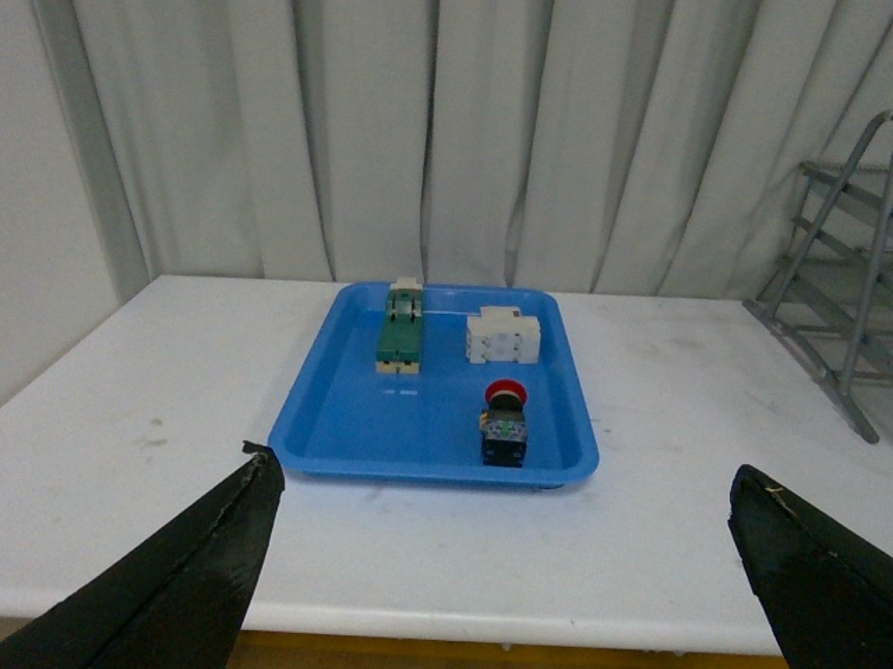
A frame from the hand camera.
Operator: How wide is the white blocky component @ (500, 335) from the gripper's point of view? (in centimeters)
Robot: 7.8 cm.
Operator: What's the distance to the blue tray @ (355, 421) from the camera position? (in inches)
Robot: 20.2 in.
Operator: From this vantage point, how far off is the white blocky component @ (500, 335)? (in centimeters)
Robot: 58.2 cm.
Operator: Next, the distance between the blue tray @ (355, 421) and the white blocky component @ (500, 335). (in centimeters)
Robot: 17.6 cm.
